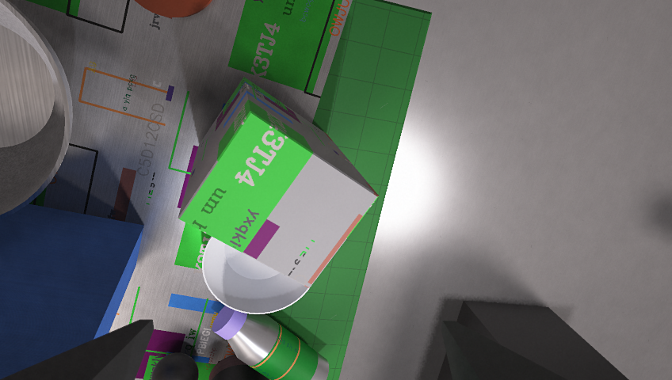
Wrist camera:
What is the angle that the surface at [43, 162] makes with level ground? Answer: 67°.
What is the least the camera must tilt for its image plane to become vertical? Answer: 67°.
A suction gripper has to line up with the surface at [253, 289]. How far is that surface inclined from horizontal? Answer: 49°.
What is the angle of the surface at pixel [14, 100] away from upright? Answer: 90°.
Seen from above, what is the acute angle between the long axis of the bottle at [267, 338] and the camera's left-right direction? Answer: 47°.
